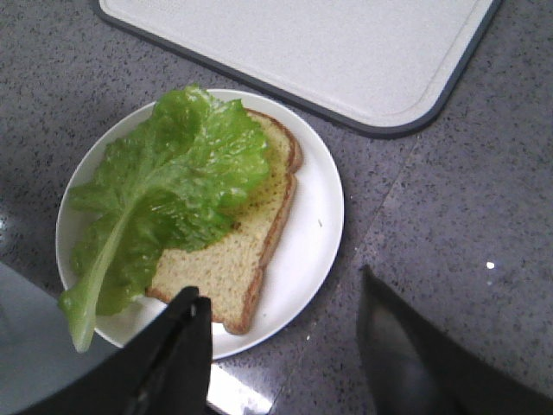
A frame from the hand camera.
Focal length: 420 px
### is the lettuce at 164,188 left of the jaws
Yes

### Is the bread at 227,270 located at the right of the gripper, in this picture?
No

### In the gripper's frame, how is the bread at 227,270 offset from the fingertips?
Left by 3.1 cm, down by 5.8 cm, forward by 12.3 cm

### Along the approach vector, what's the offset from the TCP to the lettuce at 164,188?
About 13.8 cm

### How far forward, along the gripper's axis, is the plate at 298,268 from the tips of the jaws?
About 13.5 cm

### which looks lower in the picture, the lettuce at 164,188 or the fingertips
The fingertips

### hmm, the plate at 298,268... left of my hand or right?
Right

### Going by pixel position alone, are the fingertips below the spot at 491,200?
Yes

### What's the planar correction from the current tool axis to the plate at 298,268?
Right by 1.1 cm, down by 6.4 cm

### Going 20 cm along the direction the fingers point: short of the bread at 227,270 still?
No

